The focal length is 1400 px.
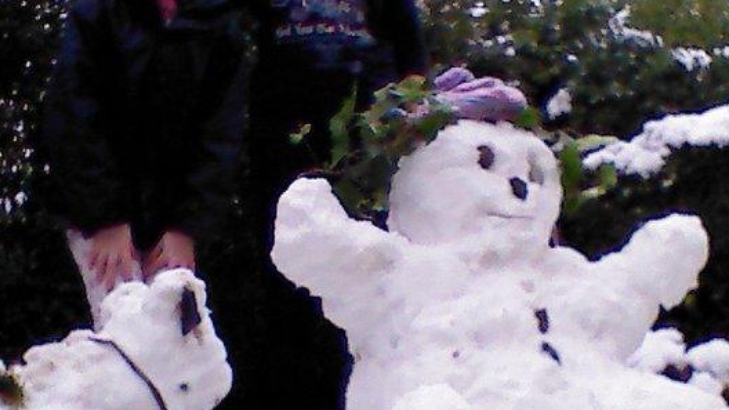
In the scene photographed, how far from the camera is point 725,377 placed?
14.4 ft

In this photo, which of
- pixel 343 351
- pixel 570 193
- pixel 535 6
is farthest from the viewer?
pixel 535 6

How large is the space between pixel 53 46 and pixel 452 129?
2.25m

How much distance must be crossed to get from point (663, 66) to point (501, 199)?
3737 millimetres

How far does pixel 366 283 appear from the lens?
10.0ft

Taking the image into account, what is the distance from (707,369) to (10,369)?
254cm

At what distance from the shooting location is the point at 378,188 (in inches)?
130

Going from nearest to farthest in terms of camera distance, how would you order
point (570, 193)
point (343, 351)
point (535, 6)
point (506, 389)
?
point (506, 389), point (570, 193), point (343, 351), point (535, 6)

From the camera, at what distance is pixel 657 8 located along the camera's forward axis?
7.71 m

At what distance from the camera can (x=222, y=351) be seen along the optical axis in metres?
2.59

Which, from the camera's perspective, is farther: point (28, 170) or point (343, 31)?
point (28, 170)

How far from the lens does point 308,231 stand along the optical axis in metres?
2.97

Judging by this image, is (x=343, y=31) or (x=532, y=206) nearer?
(x=532, y=206)

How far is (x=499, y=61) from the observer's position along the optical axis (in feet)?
20.6

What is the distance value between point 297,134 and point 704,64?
3871mm

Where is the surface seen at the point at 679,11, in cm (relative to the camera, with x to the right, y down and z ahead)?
(180, -110, 802)

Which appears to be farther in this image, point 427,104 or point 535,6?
point 535,6

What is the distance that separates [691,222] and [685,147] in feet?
7.87

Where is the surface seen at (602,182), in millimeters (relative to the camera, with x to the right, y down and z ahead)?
(604, -56, 3566)

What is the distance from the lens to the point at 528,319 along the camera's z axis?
2.99 meters

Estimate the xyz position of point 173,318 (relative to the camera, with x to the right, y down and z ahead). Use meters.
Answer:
(-0.34, 0.20, 2.48)

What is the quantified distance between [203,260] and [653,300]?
2284 millimetres

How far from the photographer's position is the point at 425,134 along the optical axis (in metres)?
3.19
